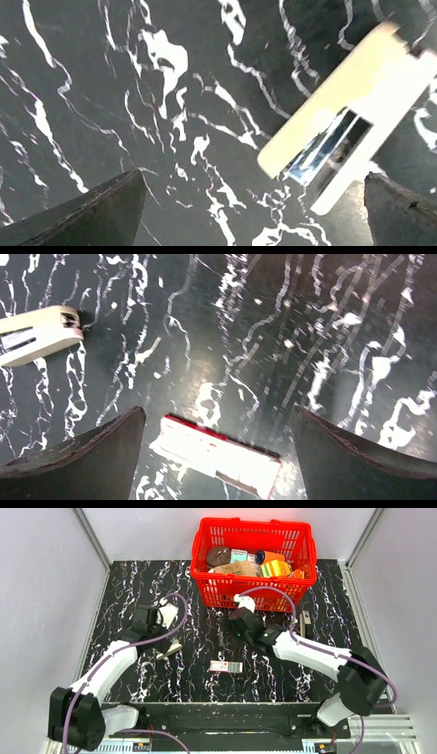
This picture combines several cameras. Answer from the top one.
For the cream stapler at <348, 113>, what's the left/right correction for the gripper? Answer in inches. right by 2.0 inches
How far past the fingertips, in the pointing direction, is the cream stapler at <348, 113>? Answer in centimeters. around 6.0 centimeters
